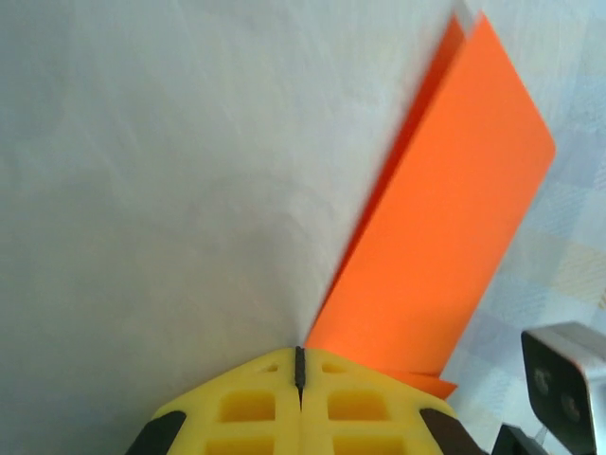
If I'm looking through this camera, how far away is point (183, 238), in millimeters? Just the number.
63
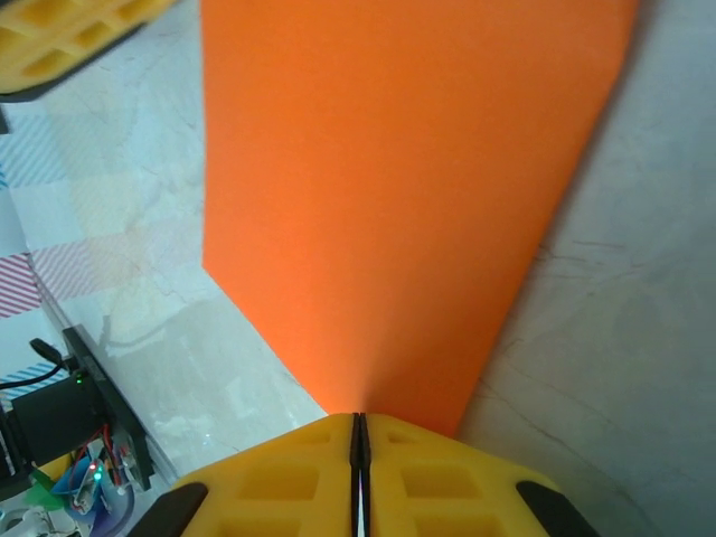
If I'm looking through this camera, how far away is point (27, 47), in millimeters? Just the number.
80
